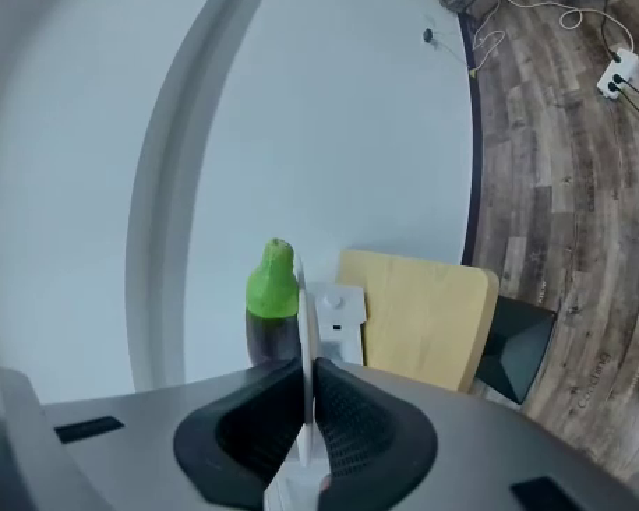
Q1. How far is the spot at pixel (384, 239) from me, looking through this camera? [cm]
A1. 87.2 cm

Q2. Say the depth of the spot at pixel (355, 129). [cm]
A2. 79.8 cm

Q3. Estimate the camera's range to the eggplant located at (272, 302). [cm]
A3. 11.0 cm

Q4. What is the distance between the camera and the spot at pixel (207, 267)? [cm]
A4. 73.6 cm

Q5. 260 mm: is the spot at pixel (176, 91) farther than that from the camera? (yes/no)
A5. Yes

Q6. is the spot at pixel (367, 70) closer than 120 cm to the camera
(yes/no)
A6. Yes

